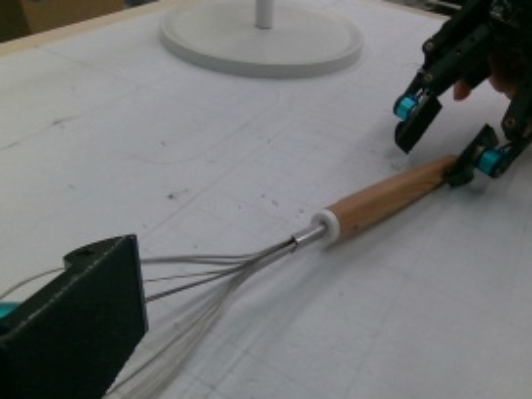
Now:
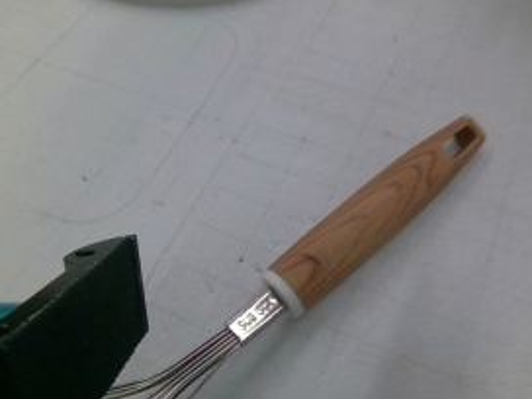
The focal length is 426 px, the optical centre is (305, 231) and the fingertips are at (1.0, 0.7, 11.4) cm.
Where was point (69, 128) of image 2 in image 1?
[158, 119]
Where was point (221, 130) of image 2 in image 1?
[261, 134]
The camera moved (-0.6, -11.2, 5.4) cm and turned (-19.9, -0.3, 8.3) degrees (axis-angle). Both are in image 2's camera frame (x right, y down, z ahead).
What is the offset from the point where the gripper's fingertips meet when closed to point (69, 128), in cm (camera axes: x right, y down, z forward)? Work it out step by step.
Match in image 1: (158, 119)
Lens distortion: small
With the camera's turn undone = (158, 119) rotated by (19.9, 0.3, -8.3) degrees = (108, -34)
Parallax in y = -34 - 128 = -162 px
Pixels from centre = -34 - 231 = -265 px
Depth = (focal length * move down - pixels from centre * move ahead) / parallax = (426 * (-11.2) - (-265) * 5.4) / (-162) = (-4771.2 - (-1431)) / (-162) = -3340.2 / (-162) = 20.6 cm
Right of the camera = (x - centre x) * depth / focal length = (69 - 305) * 20.6 / 426 = -11.4 cm
Down from the camera = (y - centre y) * depth / focal length = (128 - 231) * 20.6 / 426 = -5.0 cm
Offset = (right, down, depth) - fingertips = (-11.4, -5.0, 20.6) - (1.0, 0.7, 11.4) = (-12.4, -5.7, 9.2) cm
Between the fingers? no
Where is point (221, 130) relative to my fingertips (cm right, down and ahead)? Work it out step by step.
Match in image 1: (261, 134)
Lens distortion: small
With the camera's turn undone = (261, 134) rotated by (19.9, 0.3, -8.3) degrees = (229, -33)
Parallax in y = -33 - 130 = -163 px
Pixels from centre = -33 - 231 = -264 px
Depth = (focal length * move down - pixels from centre * move ahead) / parallax = (426 * (-11.2) - (-264) * 5.4) / (-163) = (-4771.2 - (-1425.6)) / (-163) = -3345.6 / (-163) = 20.5 cm
Right of the camera = (x - centre x) * depth / focal length = (221 - 305) * 20.5 / 426 = -4.0 cm
Down from the camera = (y - centre y) * depth / focal length = (130 - 231) * 20.5 / 426 = -4.9 cm
Offset = (right, down, depth) - fingertips = (-4.0, -4.9, 20.5) - (1.0, 0.7, 11.4) = (-5.0, -5.6, 9.1) cm
Between the fingers? no
